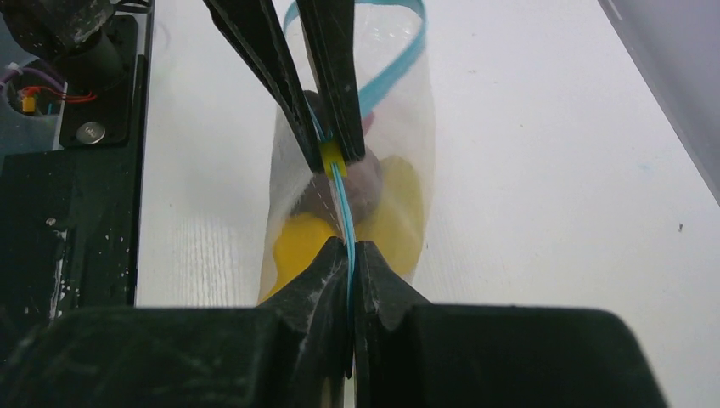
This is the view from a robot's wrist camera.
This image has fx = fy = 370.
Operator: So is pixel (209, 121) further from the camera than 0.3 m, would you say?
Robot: Yep
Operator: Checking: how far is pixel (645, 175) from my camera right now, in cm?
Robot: 46.8
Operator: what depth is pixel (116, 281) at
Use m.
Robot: 0.351
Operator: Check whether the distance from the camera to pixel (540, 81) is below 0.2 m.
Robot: Nope
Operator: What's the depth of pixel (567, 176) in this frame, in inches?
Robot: 17.9
